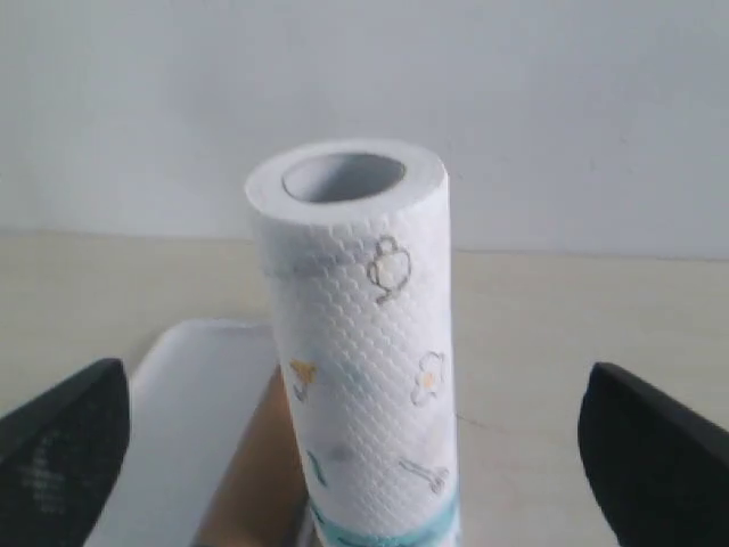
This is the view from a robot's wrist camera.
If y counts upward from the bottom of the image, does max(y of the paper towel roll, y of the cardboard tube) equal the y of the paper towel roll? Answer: Yes.
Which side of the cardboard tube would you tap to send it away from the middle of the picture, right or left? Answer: Right.
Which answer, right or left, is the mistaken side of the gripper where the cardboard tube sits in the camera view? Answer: Right.
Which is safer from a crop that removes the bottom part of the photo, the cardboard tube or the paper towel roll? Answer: The paper towel roll.
